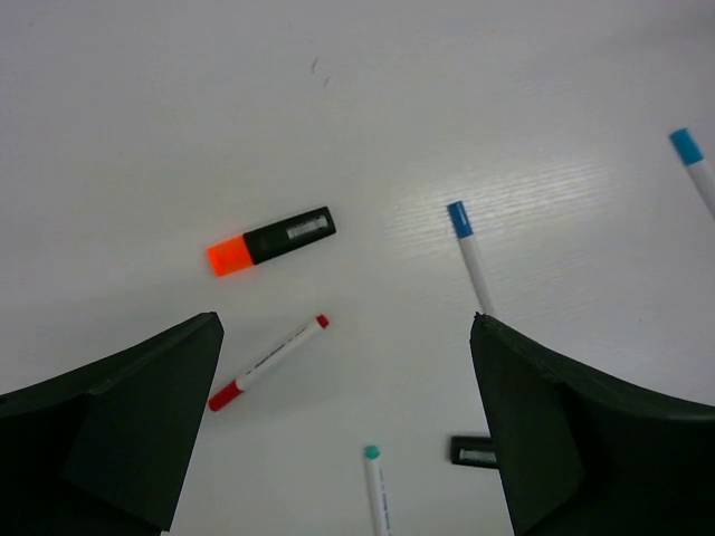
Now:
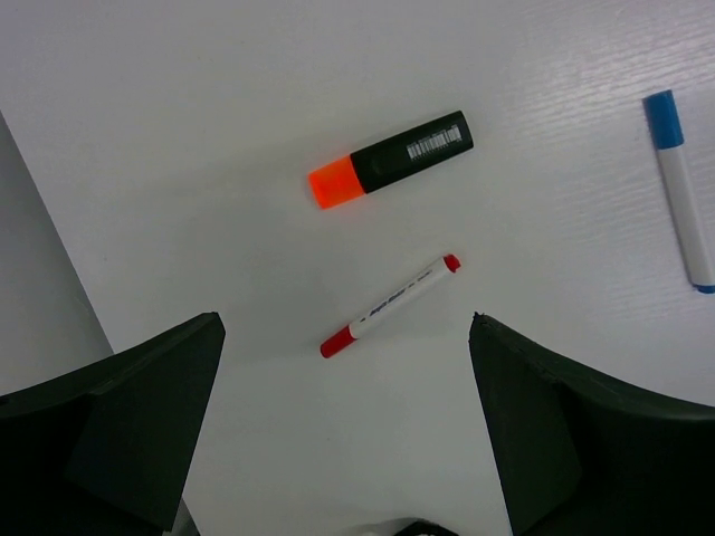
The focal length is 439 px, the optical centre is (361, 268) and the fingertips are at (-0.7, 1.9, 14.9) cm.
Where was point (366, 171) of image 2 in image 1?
[255, 247]
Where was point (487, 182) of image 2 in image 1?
[347, 259]
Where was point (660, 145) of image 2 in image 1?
[460, 235]
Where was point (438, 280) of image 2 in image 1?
[312, 335]
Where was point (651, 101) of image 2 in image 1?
[451, 206]
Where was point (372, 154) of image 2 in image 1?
[261, 234]
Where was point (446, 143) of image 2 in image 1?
[316, 228]
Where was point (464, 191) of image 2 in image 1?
[330, 265]
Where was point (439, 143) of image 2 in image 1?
[311, 228]
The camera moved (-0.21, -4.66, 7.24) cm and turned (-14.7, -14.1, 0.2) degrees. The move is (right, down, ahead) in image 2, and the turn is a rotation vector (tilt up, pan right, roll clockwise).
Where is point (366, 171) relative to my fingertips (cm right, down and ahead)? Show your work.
In image 1: (255, 247)
Lens distortion: small
With the camera's turn undone = (255, 247) rotated by (14.7, 14.1, -0.2) degrees = (363, 132)
Parallax in y = 132 - 171 = -39 px
Pixels from centre = 132 - 268 = -136 px
Depth = (focal length * move down - pixels from centre * move ahead) / parallax = (439 * (-4.66) - (-136) * 7.24) / (-39) = (-2045.74 - (-984.64)) / (-39) = -1061.1 / (-39) = 27.2 cm
Right of the camera = (x - centre x) * depth / focal length = (366 - 361) * 27.2 / 439 = 0.3 cm
Down from the camera = (y - centre y) * depth / focal length = (171 - 268) * 27.2 / 439 = -6.0 cm
Offset = (right, down, depth) - fingertips = (0.3, -6.0, 27.2) - (-0.7, 1.9, 14.9) = (1.0, -7.9, 12.3) cm
Between the fingers? no
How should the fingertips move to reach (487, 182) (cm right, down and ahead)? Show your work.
In image 1: (347, 259)
Lens distortion: small
With the camera's turn undone = (347, 259) rotated by (14.7, 14.1, -0.2) degrees = (459, 141)
Parallax in y = 141 - 182 = -41 px
Pixels from centre = 141 - 268 = -127 px
Depth = (focal length * move down - pixels from centre * move ahead) / parallax = (439 * (-4.66) - (-127) * 7.24) / (-41) = (-2045.74 - (-919.48)) / (-41) = -1126.26 / (-41) = 27.5 cm
Right of the camera = (x - centre x) * depth / focal length = (487 - 361) * 27.5 / 439 = 7.9 cm
Down from the camera = (y - centre y) * depth / focal length = (182 - 268) * 27.5 / 439 = -5.4 cm
Offset = (right, down, depth) - fingertips = (7.9, -5.4, 27.5) - (-0.7, 1.9, 14.9) = (8.6, -7.3, 12.6) cm
Between the fingers? no
